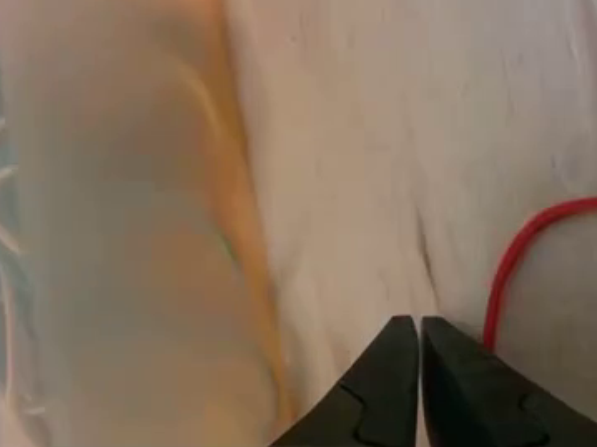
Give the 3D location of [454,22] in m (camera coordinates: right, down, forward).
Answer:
(0.031, -0.040, 0.105)

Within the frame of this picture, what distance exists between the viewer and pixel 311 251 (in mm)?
133

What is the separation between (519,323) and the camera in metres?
0.097

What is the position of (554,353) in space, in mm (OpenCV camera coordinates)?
(47, 24, 92)

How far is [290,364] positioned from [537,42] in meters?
0.094

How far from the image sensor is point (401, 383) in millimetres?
73

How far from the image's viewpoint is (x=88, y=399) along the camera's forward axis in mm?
124

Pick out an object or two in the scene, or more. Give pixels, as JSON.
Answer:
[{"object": "red rubber band", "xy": [582, 206]}]

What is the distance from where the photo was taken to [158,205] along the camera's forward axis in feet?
0.446

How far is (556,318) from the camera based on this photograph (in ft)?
0.301

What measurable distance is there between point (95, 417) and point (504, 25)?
11.8cm

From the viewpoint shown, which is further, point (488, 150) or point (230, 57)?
point (230, 57)

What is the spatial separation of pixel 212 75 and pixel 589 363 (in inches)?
4.47

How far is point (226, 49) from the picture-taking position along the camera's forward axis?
15.1 cm

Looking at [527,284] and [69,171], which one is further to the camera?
[69,171]

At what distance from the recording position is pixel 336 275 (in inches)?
5.01

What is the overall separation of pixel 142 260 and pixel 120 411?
0.113 ft

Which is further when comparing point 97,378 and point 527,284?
point 97,378
